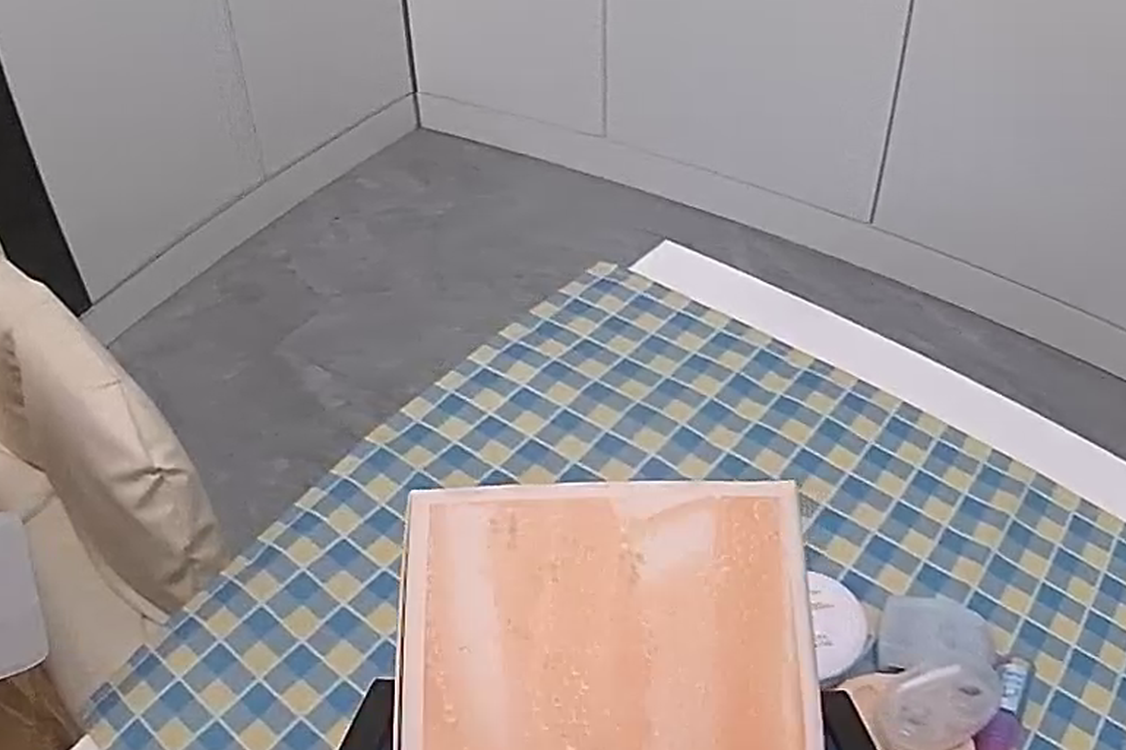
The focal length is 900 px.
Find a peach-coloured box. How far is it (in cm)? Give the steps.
Pixel: (607, 652)
Endpoints: (400, 694), (816, 680)
Size in the image = √((816 − 400)² + (694 − 680)²) = 416 px
Actual size ≈ 4.9 cm
Depth = focal length × actual size ÷ size in the image = 900 × 4.9 ÷ 416 = 10.6 cm
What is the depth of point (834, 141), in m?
1.211
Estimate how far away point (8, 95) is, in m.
0.907
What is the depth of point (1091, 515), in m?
0.440
